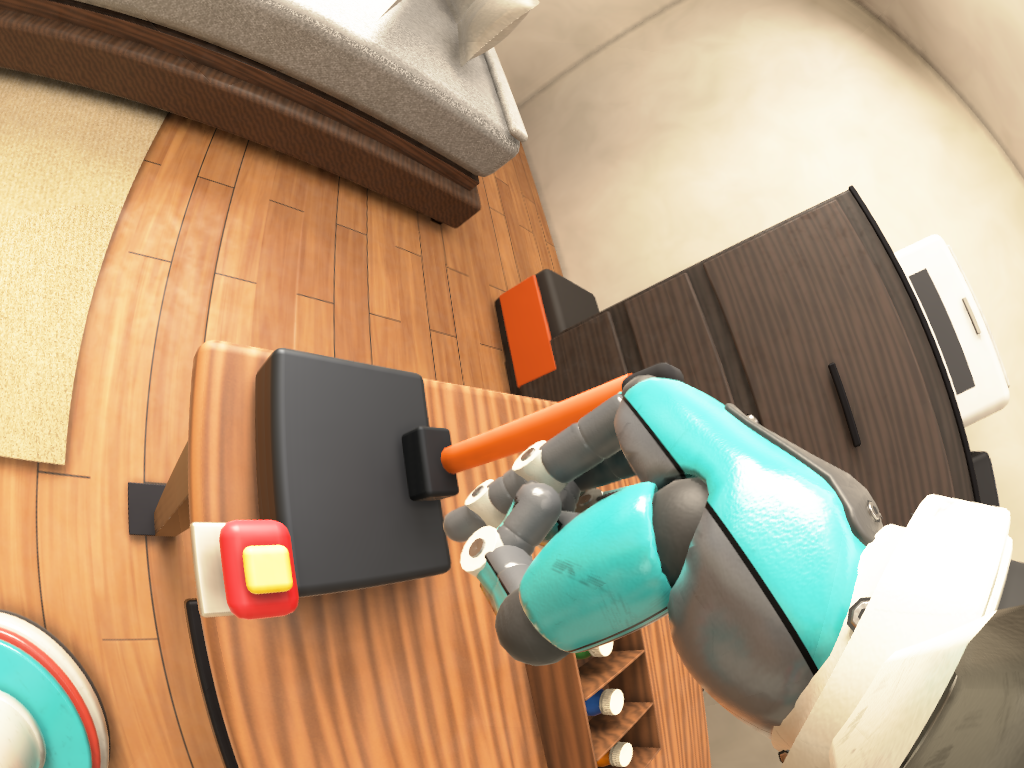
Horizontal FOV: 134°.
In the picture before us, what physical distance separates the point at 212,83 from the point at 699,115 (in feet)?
8.037

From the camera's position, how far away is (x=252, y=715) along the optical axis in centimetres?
18.4

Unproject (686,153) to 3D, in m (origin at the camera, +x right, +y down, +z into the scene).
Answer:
(1.004, -1.326, 2.131)

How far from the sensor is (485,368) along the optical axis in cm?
170.9

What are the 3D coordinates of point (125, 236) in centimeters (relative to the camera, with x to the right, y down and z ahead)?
(-99.2, -37.8, 76.2)

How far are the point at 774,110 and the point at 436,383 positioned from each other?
2539 mm

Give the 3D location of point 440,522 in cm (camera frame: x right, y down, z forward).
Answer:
(-5.2, 10.1, 30.6)

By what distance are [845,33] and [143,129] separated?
3.404 meters

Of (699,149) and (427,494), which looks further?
(699,149)

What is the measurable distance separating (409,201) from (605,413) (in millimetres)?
1701

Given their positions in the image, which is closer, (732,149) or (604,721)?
(604,721)

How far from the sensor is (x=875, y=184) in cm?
142.4

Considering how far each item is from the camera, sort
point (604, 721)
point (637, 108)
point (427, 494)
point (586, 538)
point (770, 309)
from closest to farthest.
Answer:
point (586, 538)
point (427, 494)
point (604, 721)
point (770, 309)
point (637, 108)

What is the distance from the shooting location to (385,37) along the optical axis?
1056 mm

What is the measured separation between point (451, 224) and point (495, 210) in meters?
0.601

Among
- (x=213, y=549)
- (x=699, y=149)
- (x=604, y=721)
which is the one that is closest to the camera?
(x=213, y=549)

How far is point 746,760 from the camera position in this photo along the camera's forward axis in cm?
139.4

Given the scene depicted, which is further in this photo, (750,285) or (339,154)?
(339,154)

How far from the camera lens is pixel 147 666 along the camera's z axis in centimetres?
52.3

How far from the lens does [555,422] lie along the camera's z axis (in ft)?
0.785

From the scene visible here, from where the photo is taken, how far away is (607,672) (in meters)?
0.381

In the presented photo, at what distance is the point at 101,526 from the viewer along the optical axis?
1.864ft

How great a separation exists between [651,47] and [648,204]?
4.494ft
